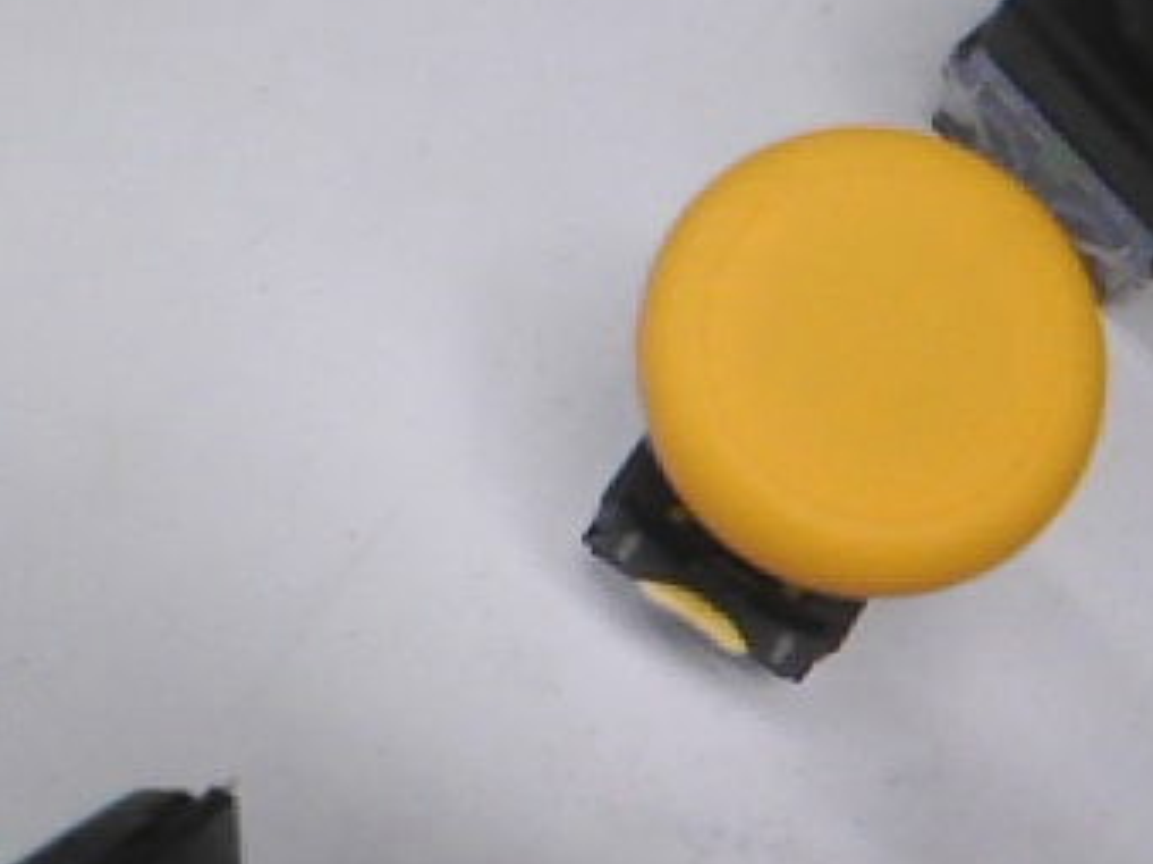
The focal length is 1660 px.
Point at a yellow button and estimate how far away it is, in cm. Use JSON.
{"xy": [869, 328], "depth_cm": 13.1}
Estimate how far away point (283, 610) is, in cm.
19.4
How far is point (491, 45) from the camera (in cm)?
20.9
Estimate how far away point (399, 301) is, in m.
0.202
